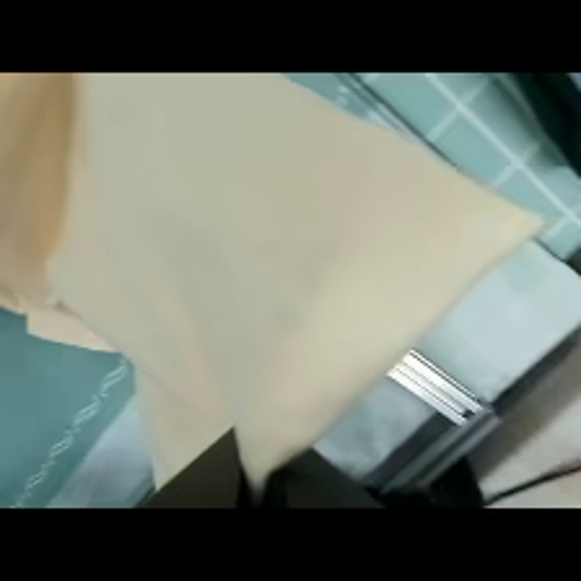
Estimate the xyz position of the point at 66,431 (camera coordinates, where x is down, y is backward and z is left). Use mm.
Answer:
(78, -430, 134)

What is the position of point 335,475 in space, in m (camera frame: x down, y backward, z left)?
(0.038, -0.149, -0.021)

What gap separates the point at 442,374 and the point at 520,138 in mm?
162

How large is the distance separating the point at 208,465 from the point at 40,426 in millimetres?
308

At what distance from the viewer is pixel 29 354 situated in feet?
1.324

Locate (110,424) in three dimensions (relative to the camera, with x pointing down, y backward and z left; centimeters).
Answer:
(7.2, -42.8, 10.2)

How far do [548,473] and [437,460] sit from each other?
86mm

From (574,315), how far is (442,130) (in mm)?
161

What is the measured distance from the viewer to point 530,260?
0.389m

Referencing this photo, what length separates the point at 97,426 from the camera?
42.8 cm

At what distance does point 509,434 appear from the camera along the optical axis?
1.446ft

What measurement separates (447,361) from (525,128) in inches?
6.27

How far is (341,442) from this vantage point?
1.444 feet

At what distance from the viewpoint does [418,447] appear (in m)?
0.443

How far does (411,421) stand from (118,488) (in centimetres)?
22.4

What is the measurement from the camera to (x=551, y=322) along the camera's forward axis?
408 mm

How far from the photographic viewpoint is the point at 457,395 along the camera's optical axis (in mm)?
428

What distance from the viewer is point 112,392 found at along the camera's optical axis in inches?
16.46
